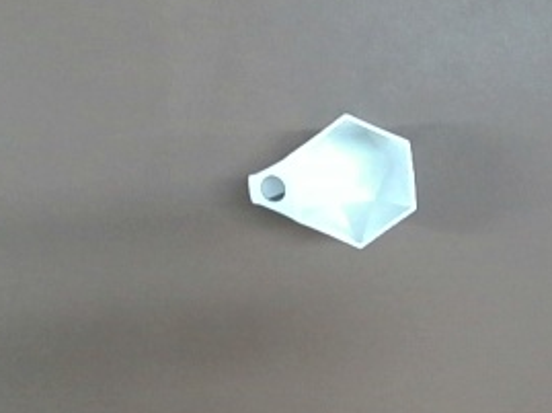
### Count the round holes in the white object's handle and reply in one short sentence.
There is one round hole in the handle.

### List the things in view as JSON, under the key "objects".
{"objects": ["white angular scoop-like object", "plain grey-brown surface"]}

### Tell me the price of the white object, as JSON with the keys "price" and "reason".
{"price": null, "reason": "The price can't be told from the photo."}

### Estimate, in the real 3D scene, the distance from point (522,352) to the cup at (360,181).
8 inches

